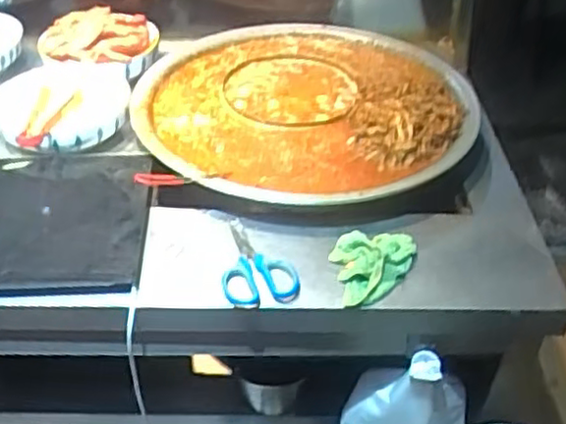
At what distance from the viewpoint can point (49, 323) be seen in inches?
35.75

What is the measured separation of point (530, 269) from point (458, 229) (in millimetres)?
143

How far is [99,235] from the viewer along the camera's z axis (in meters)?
0.957

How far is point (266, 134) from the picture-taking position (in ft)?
3.782

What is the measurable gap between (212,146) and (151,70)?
1.038 ft

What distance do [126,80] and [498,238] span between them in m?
0.729

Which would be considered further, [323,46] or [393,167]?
[323,46]

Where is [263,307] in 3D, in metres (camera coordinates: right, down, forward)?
(-0.025, 0.123, 0.897)

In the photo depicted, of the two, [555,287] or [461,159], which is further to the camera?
[461,159]

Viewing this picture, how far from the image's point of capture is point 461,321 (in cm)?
91.2

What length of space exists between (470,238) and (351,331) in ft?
0.803

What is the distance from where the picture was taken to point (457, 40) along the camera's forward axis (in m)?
1.520

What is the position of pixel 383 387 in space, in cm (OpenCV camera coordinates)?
(15.2, 26.5, 105.5)

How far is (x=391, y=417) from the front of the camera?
3.407ft

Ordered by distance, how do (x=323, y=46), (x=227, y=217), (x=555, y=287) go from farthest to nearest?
(x=323, y=46) → (x=227, y=217) → (x=555, y=287)

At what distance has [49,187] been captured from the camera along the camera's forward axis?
111.8cm

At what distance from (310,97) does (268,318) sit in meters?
0.504

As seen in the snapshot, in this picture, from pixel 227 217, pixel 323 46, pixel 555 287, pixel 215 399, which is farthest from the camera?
pixel 323 46

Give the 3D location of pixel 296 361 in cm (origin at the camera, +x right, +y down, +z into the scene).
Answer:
(2.0, 22.5, 104.7)

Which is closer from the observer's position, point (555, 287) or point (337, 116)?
point (555, 287)

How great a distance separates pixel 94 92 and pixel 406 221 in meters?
0.659

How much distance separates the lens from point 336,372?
107.2 centimetres

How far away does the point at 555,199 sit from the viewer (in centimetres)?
238.5
